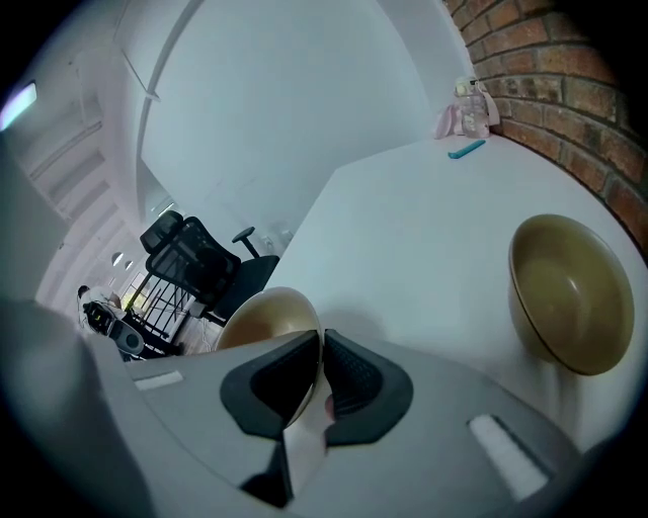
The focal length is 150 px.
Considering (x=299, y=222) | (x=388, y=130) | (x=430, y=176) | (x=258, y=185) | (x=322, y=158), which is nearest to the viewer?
(x=430, y=176)

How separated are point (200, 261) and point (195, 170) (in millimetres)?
787

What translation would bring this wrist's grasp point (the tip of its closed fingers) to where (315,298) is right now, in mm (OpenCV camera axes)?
(-2, 2, 80)

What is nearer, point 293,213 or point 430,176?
point 430,176

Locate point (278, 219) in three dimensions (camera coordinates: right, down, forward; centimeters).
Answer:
(-34.5, -28.5, 116.6)

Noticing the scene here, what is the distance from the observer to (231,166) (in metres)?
0.89

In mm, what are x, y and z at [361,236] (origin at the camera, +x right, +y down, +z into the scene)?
(59, -28, 225)

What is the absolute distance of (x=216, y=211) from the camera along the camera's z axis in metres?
1.31

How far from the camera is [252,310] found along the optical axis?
0.464 ft

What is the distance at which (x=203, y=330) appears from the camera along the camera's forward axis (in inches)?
62.65

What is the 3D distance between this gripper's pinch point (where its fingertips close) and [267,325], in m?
0.07

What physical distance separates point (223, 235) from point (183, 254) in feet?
2.52

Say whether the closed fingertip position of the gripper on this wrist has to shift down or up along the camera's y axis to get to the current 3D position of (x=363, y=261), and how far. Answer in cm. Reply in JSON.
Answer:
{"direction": "up", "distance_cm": 4.5}

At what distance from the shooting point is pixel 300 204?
1.01m

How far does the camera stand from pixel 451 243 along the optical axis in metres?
0.14

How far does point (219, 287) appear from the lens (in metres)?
1.03

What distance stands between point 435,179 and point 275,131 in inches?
32.08

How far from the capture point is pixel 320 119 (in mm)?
573

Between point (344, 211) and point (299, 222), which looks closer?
point (344, 211)

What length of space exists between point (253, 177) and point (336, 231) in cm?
96.0

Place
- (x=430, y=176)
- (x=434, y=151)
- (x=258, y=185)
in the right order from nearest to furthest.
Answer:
(x=430, y=176) → (x=434, y=151) → (x=258, y=185)

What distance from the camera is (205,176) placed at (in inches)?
39.72

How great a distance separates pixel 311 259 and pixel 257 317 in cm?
12.6

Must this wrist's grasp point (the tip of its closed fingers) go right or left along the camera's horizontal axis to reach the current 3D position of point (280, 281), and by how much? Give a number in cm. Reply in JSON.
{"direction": "left", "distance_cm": 6.1}

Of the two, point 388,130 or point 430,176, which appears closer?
point 430,176

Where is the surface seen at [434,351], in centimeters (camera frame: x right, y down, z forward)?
(8.6, 7.5, 9.0)

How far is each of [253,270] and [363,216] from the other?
39.04 inches
